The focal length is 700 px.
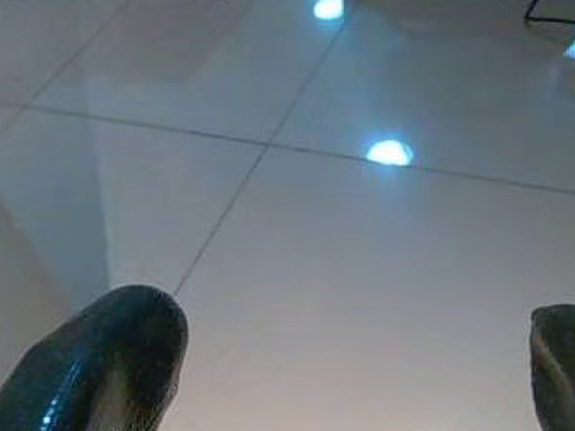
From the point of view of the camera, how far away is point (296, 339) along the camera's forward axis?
0.883m

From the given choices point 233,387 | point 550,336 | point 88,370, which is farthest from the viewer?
point 233,387

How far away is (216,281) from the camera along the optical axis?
0.966m

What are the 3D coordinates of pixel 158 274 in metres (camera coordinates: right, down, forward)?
(-0.184, 0.085, 0.990)

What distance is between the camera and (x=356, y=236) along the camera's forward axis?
3.218 feet

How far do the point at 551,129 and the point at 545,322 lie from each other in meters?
1.038

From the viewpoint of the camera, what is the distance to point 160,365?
0.095m

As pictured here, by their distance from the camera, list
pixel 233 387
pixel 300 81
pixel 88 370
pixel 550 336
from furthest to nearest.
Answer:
pixel 300 81 > pixel 233 387 > pixel 550 336 > pixel 88 370

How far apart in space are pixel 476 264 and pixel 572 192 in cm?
18.9

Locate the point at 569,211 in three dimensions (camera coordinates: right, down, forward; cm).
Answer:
(38.9, -0.5, 95.5)

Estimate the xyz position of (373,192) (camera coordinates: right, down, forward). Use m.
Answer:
(0.128, -0.033, 1.037)

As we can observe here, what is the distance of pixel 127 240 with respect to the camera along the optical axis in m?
1.044

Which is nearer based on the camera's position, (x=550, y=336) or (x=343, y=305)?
(x=550, y=336)

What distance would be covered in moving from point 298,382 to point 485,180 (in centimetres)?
41.4

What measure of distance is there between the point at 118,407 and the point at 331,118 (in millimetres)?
1107

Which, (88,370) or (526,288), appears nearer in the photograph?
(88,370)

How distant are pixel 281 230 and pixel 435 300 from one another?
0.822ft

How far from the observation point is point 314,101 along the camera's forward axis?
120.4cm

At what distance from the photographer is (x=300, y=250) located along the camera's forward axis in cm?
98.0

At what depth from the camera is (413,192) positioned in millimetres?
1024

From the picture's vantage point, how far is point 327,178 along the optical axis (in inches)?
42.08

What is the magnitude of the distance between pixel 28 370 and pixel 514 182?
100.0 cm

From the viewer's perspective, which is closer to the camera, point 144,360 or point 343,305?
point 144,360
